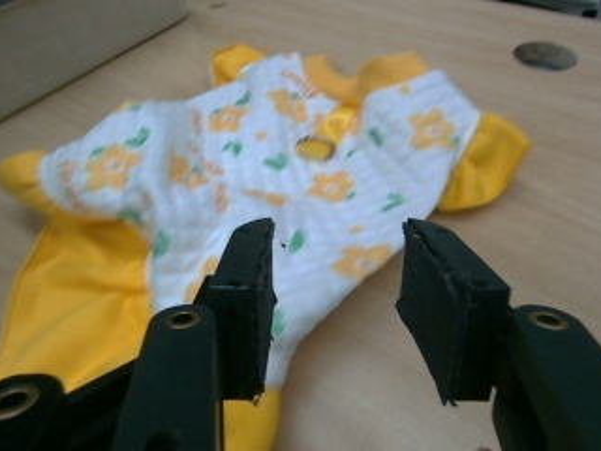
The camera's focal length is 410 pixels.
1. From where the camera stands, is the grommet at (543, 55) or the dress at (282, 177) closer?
The dress is in front.
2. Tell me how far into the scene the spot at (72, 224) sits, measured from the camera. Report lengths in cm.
Somewhere near 22.8 cm.
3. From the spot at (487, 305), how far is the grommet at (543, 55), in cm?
Just about 35.7 cm.
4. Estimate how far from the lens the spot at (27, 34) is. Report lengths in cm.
It's 31.2 cm away.
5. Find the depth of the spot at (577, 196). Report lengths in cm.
It's about 23.8 cm away.
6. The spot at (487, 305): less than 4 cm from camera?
no
